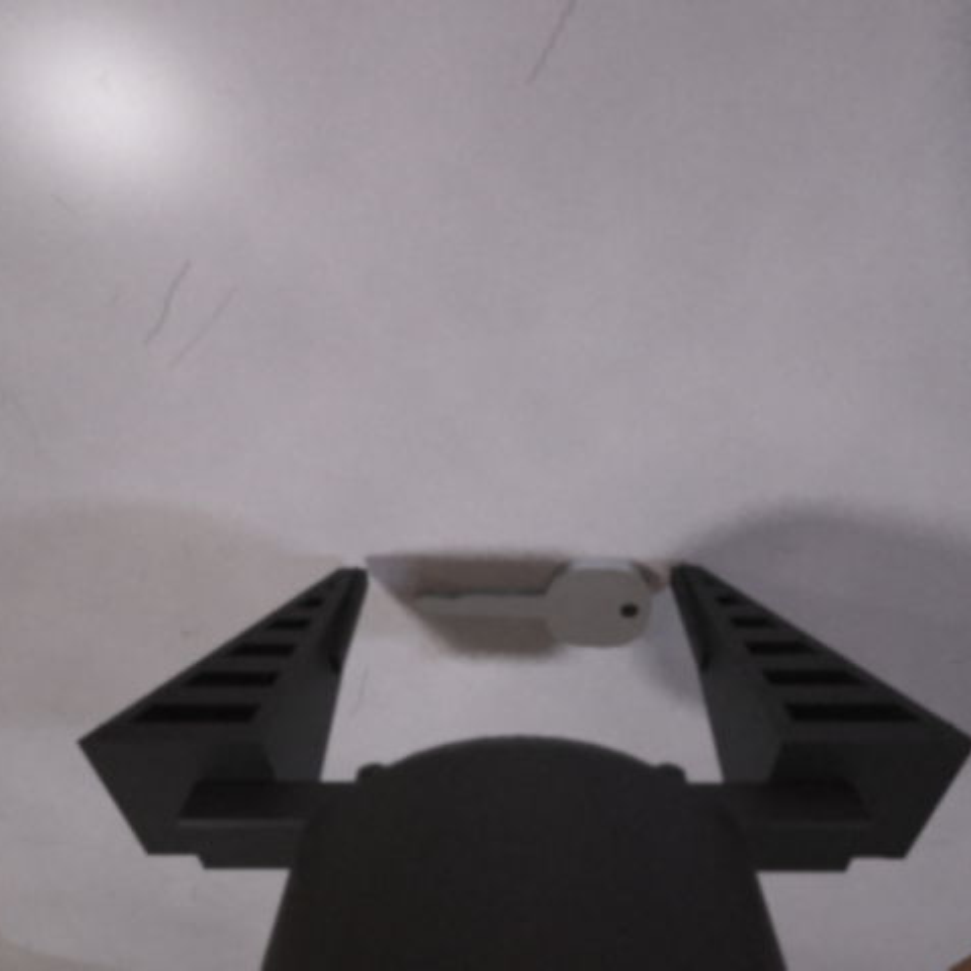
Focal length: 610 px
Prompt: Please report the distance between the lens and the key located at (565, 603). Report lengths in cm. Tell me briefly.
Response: Approximately 12.7 centimetres.

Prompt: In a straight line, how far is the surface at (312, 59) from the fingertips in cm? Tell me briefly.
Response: 9.2 centimetres from the fingertips.

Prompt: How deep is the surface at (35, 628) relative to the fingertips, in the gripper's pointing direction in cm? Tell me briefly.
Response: About 0.9 centimetres.

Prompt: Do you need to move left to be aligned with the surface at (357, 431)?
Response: Yep.

